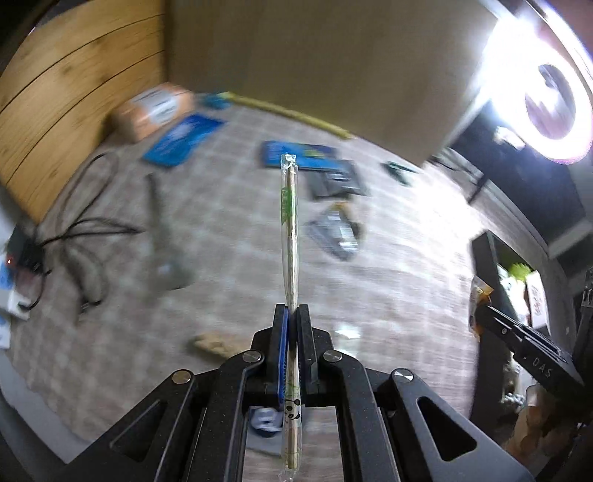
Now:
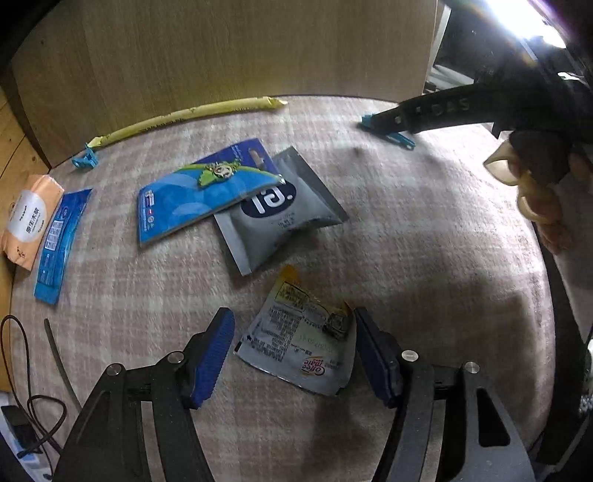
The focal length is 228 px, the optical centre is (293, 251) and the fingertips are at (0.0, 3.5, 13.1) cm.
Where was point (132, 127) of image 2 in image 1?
[258, 102]
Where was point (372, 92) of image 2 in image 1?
[398, 152]
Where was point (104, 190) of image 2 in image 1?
[234, 127]
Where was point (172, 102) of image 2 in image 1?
[291, 103]
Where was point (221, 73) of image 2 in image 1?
[326, 105]
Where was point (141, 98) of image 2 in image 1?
[273, 89]
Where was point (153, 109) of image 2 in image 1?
[277, 100]
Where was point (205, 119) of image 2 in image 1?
[307, 125]
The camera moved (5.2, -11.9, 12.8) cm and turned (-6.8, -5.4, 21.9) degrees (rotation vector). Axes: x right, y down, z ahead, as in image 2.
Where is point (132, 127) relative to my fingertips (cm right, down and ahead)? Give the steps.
Match in image 1: (258, 102)
Lens distortion: too large to triangulate
Depth by eye ≈ 17.9 cm
Right of the camera ≈ -18.1 cm
Down from the camera ≈ -14.0 cm
From the fingertips = (right, down, depth) - fingertips = (-18.1, -14.0, 17.9) - (0.0, 3.5, 13.1) = (-18.1, -17.5, 4.8) cm
Would the fingertips close on that exact spot? no
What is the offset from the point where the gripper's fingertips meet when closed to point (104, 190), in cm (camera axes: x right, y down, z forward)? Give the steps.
Match in image 1: (234, 127)
Lens distortion: too large to triangulate
Depth by eye ≈ 15.8 cm
Right of the camera ≈ -18.4 cm
Down from the camera ≈ -6.0 cm
From the fingertips = (right, down, depth) - fingertips = (-18.4, -6.0, 15.8) - (0.0, 3.5, 13.1) = (-18.4, -9.5, 2.7) cm
Would the fingertips close on that exact spot? no
